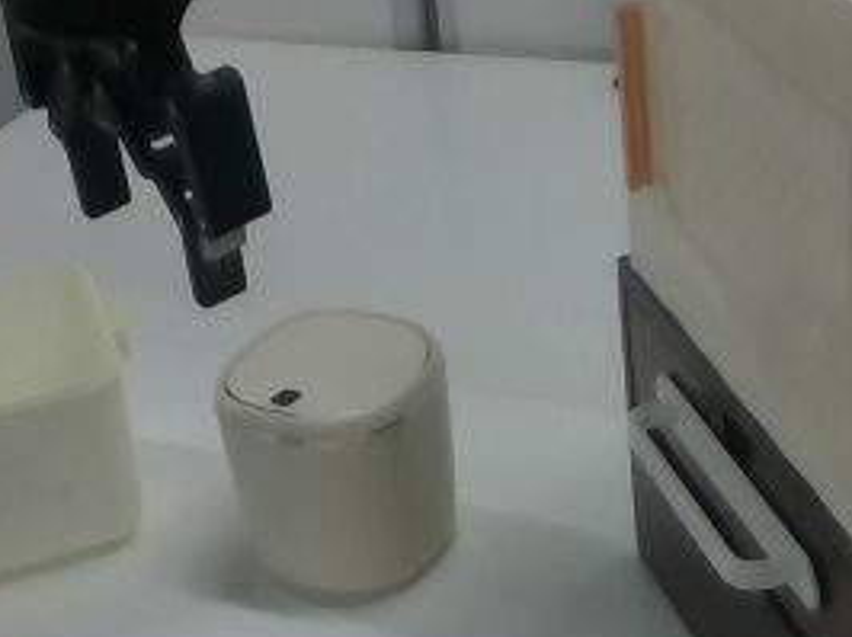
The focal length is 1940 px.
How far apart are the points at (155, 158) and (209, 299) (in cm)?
6.3
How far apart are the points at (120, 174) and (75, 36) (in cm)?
12.9
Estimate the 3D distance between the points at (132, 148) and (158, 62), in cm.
3.7
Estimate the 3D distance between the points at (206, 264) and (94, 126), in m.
0.10
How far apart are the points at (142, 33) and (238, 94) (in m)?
0.04
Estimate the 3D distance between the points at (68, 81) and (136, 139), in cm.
4.3
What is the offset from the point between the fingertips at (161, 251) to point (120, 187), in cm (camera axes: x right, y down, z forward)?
-2.1, -3.0, 2.6
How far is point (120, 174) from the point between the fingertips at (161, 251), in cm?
4.7
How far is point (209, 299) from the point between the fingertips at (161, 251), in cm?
5.0
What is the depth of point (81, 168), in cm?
81.0
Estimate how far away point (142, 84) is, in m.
0.71
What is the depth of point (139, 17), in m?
0.70
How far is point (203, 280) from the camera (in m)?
0.76
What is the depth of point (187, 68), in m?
0.71
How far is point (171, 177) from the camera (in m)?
0.73
